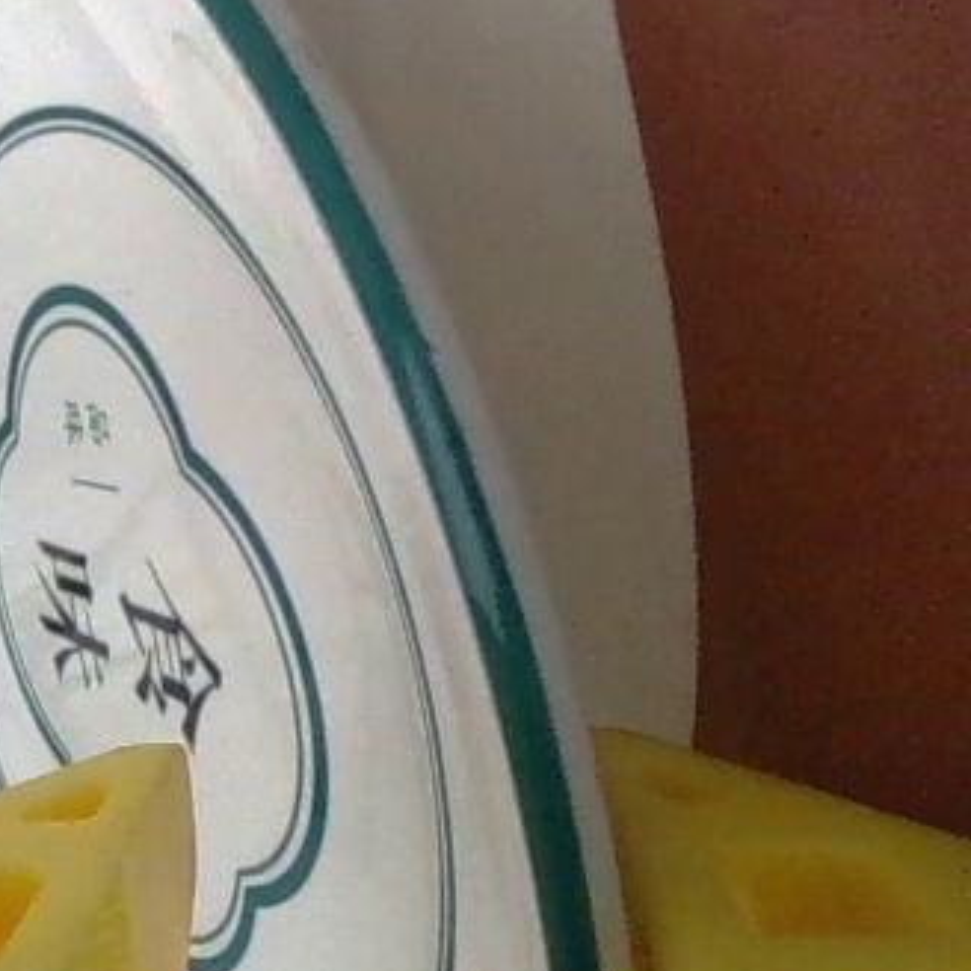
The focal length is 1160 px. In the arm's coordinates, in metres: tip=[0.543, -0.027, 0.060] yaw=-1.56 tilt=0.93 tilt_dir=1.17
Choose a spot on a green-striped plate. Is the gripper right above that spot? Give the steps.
Green-striped plate: pixel (96, 386)
Going straight down, the gripper lands at: (567, 710)
Error right in the image ≈ -0.062 m
Error up in the image ≈ 0.027 m
Image right, in the arm's axes = (cos(yaw), sin(yaw)) = (cos(-1.56), sin(-1.56)) = (0.011, -1.000)
Image up, in the arm's axes = (-sin(yaw), cos(yaw)) = (1.000, 0.011)
Move = error right × image right + error up × image up = -0.062 × (0.011, -1.000) + 0.027 × (1.000, 0.011) = (0.026, 0.062) m
Target = tip + move = (0.543, -0.027) + (0.026, 0.062) = (0.569, 0.035) m
Length of the move = √(0.026² + 0.062²) = 0.067 m
Lined up (within 0.02 m)? 0.067 ≥ 0.02, so no
